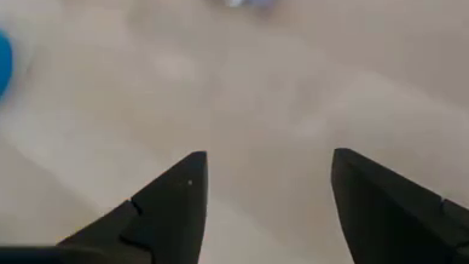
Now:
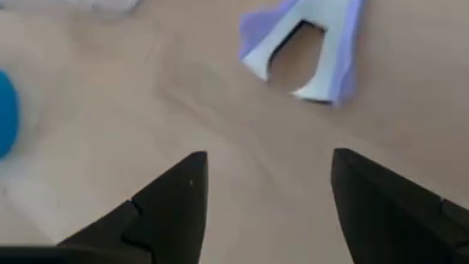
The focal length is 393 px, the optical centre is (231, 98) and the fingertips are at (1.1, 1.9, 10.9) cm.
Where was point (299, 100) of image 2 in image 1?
[232, 8]
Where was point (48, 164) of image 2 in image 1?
[39, 100]
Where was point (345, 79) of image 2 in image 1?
out of view
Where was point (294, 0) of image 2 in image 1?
out of view
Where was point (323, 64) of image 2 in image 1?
out of view
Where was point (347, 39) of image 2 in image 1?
out of view
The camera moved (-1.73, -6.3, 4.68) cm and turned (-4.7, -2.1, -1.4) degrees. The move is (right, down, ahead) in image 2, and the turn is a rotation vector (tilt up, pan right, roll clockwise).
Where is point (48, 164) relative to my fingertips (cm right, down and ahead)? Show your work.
Match in image 1: (39, 100)
Lens distortion: small
Without the rotation = (39, 100) rotated by (4.7, 2.1, 1.4) degrees = (56, 63)
Shift in y = 63 - 164 = -101 px
Pixels from centre = 63 - 98 = -35 px
Depth = (focal length · move down - pixels from centre · move ahead) / shift = (393 · (-6.3) - (-35) · 4.68) / (-101) = (-2475.9 - (-163.8)) / (-101) = -2312.1 / (-101) = 22.9 cm
Right of the camera = (x - centre x) · depth / focal length = (48 - 231) · 22.9 / 393 = -10.7 cm
Down from the camera = (y - centre y) · depth / focal length = (164 - 98) · 22.9 / 393 = 3.8 cm
Offset = (right, down, depth) - fingertips = (-10.7, 3.8, 22.9) - (1.1, 1.9, 10.9) = (-11.8, 1.9, 12.0) cm
Would the fingertips close on that exact spot? no
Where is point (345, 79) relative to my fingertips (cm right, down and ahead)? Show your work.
Match in image 1: out of view, so can't triangulate
Depth ≈ 14.2 cm
Right of the camera = (x - centre x) · depth / focal length = (345 - 231) · 14.2 / 393 = 4.1 cm
Down from the camera = (y - centre y) · depth / focal length = (79 - 98) · 14.2 / 393 = -0.7 cm
Offset = (right, down, depth) - fingertips = (4.1, -0.7, 14.2) - (1.1, 1.9, 10.9) = (3.0, -2.6, 3.3) cm
Would the fingertips close on that exact spot? no
